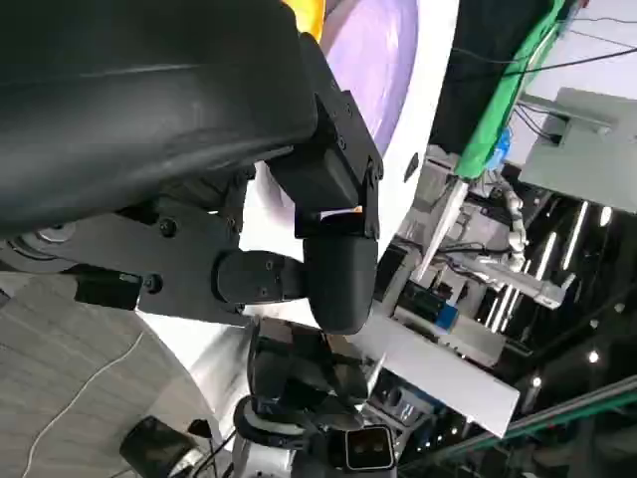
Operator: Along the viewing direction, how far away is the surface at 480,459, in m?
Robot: about 4.026 metres
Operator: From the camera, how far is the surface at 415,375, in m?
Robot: about 2.460 metres
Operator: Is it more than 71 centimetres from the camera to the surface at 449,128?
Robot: yes
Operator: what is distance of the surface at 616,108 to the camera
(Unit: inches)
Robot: about 58.3 inches
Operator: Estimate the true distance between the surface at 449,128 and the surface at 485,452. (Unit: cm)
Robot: about 414.5 centimetres
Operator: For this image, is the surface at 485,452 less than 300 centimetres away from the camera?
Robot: no
